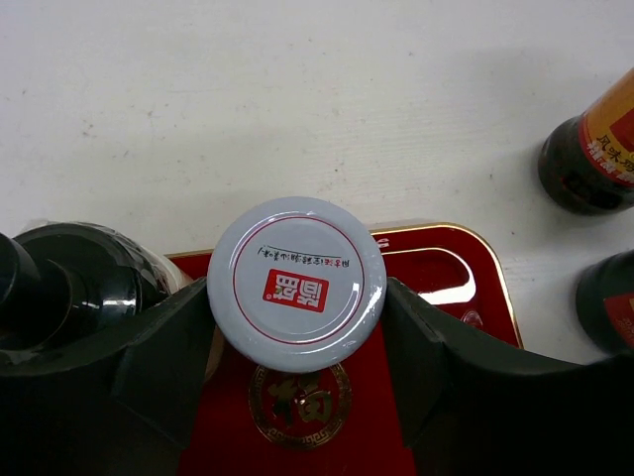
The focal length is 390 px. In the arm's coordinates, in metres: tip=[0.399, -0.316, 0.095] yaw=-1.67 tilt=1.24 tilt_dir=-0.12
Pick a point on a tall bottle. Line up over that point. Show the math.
Tall bottle: at (586, 158)
Going straight down, the gripper lands at: (297, 286)
Gap right in the image: about 0.163 m
Gap up in the image: about 0.083 m
Image right, in the arm's axes = (cos(yaw), sin(yaw)) = (cos(-1.67), sin(-1.67)) = (-0.099, -0.995)
Image up, in the arm's axes = (-sin(yaw), cos(yaw)) = (0.995, -0.099)
Move = gap right * image right + gap up * image up = 0.163 * (-0.099, -0.995) + 0.083 * (0.995, -0.099) = (0.066, -0.170) m
Goal = tip + move = (0.399, -0.316) + (0.066, -0.170) = (0.465, -0.486) m
Length of the move = sqrt(0.066^2 + (-0.170)^2) = 0.182 m
Lined up already (within 0.02 m)? 0.182 >= 0.02, so no
